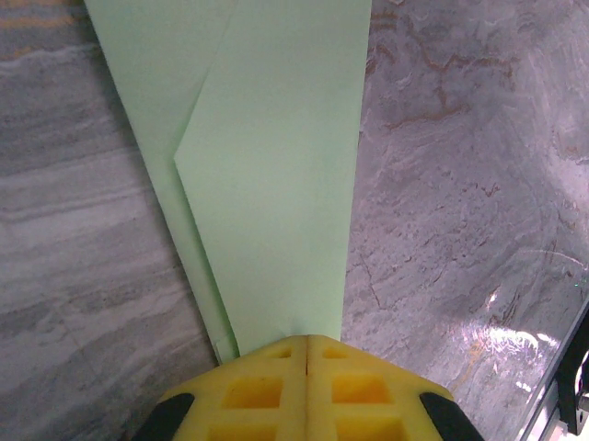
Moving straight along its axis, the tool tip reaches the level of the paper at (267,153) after 1.2cm.
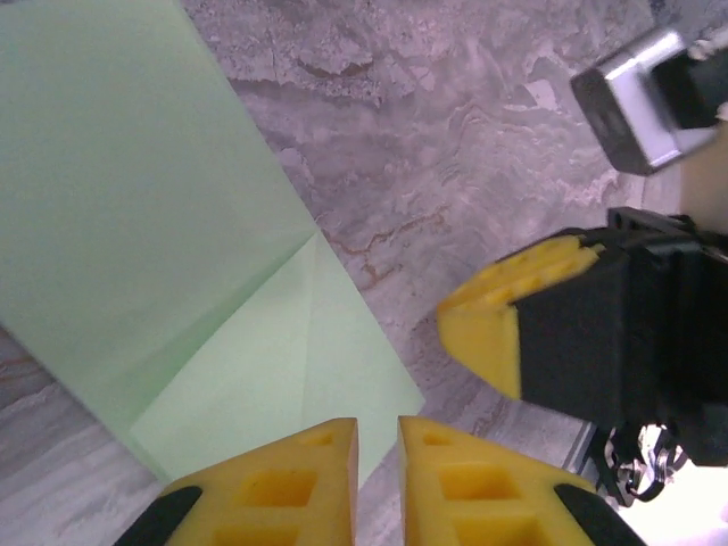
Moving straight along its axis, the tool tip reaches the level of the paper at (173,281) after 6.0cm.
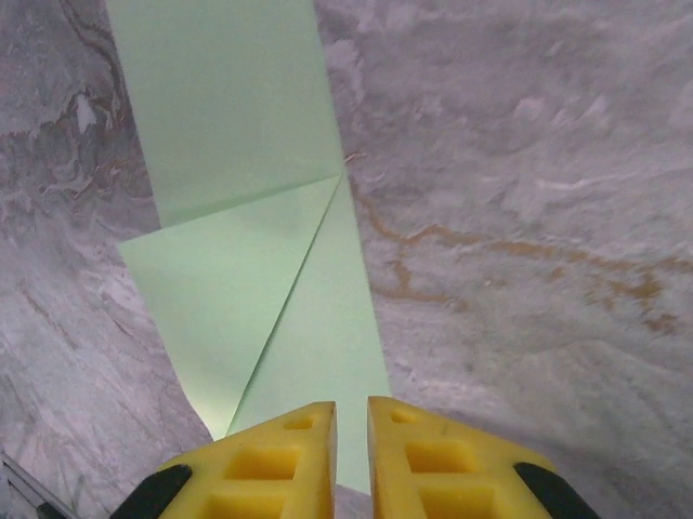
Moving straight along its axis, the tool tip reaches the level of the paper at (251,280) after 6.2cm.
